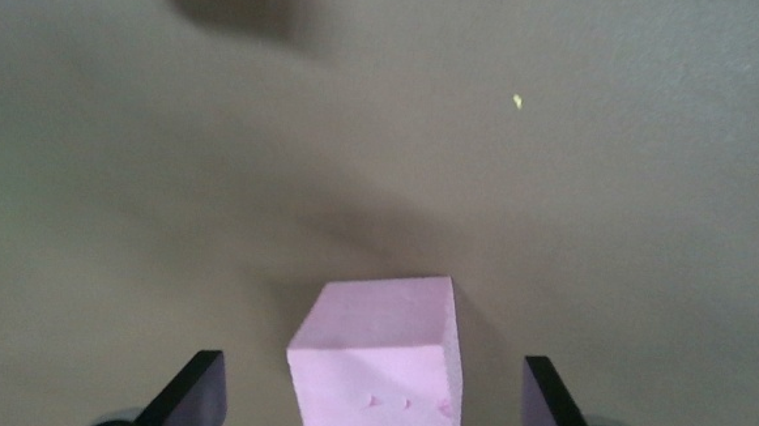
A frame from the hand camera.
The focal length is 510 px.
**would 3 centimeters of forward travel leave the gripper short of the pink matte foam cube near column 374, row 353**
No

